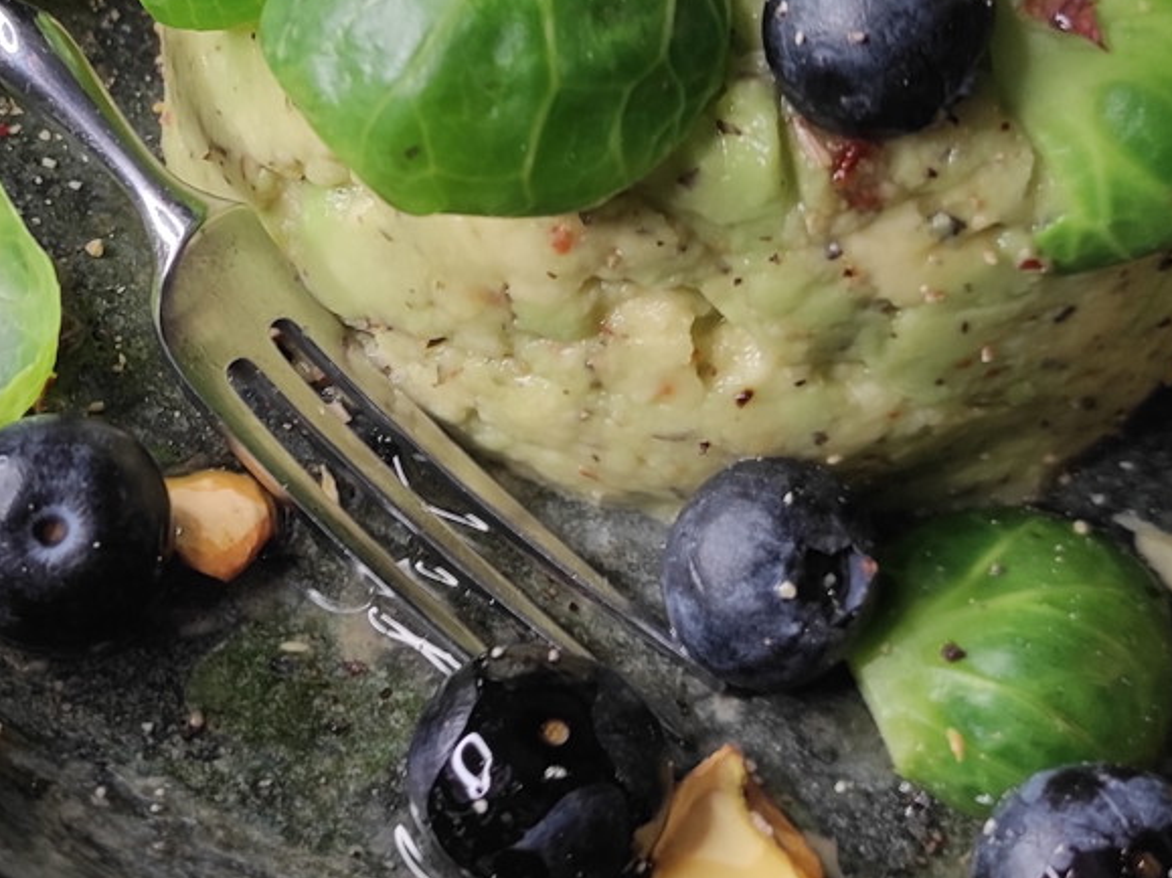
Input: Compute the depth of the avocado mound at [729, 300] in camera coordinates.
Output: Approximately 16.0 cm.
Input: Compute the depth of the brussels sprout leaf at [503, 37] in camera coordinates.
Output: Approximately 14.0 cm.
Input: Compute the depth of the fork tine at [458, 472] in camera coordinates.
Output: Approximately 16.8 cm.
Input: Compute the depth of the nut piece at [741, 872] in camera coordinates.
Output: Approximately 14.7 cm.
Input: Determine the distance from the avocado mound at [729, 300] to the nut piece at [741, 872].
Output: Approximately 3.5 cm.
